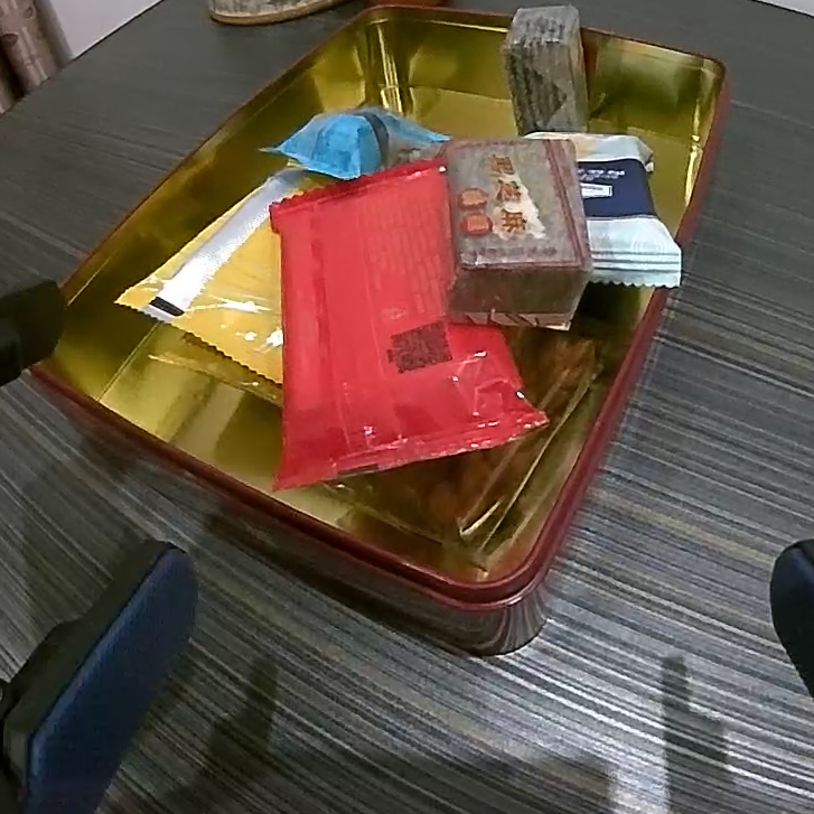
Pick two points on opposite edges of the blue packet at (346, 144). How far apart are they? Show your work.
Actual span ≈ 6.0 cm
Opposite edges: (278, 153), (440, 133)
Apparent span = √((440 − 278)² + (153 − 133)²) = 163 px
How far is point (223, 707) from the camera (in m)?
0.17
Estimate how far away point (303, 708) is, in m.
0.17
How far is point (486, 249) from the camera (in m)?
0.16
